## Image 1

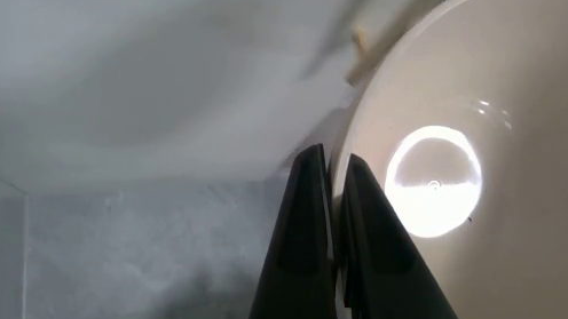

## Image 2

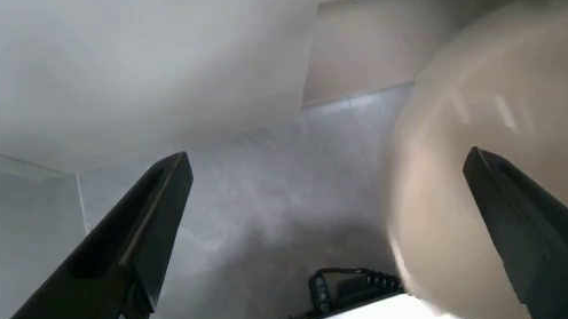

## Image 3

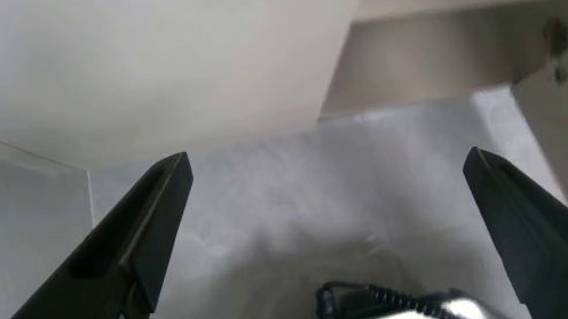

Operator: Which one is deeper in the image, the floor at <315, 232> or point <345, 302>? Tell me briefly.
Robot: The floor at <315, 232> is farther.
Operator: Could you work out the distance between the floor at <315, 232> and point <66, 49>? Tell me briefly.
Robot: Roughly 19.2 inches in a straight line.
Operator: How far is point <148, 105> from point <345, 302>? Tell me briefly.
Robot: 13.0 inches or so.
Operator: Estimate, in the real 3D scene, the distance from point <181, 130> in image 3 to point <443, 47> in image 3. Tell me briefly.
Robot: Approximately 19.1 inches.
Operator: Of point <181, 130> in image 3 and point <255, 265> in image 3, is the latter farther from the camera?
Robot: yes
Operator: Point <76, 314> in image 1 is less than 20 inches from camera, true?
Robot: no
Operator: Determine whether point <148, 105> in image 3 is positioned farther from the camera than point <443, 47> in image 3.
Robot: no
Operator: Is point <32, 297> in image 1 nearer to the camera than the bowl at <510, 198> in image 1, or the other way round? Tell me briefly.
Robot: The bowl at <510, 198> in image 1 is the nearer one.
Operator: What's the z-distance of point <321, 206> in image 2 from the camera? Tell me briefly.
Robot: Roughly 26.6 inches.
